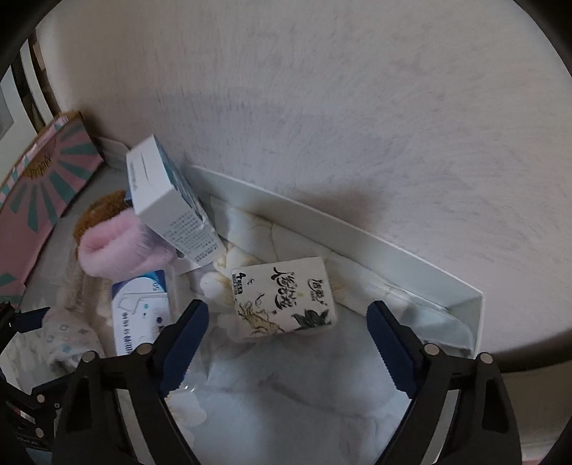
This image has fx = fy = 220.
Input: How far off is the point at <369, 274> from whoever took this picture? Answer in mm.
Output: About 132 mm.
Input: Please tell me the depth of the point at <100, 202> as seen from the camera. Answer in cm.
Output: About 14.0 cm.
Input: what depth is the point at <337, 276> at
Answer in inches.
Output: About 5.2 in.
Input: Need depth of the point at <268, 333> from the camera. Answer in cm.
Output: About 11.4 cm.
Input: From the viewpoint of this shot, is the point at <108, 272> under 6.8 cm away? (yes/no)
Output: No.
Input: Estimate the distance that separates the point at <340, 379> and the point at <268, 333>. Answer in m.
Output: About 0.050 m.
